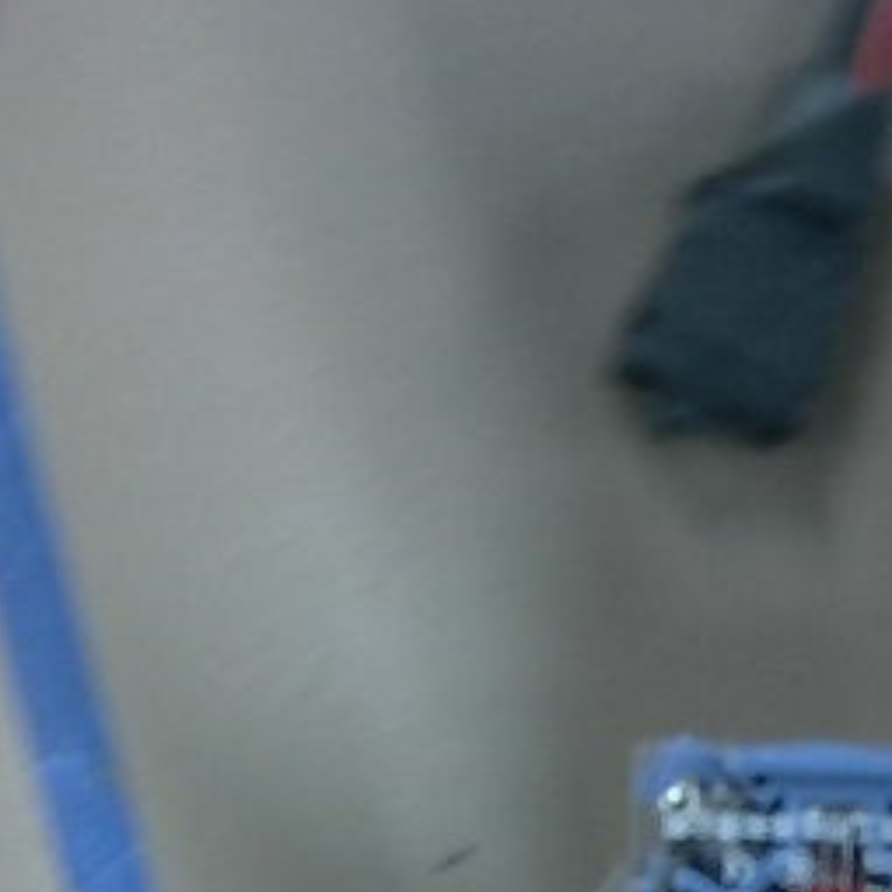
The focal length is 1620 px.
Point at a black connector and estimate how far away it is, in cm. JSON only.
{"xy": [739, 316], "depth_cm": 19.4}
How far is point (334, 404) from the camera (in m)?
0.20
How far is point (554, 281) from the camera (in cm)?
19.5
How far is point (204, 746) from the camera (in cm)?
19.9
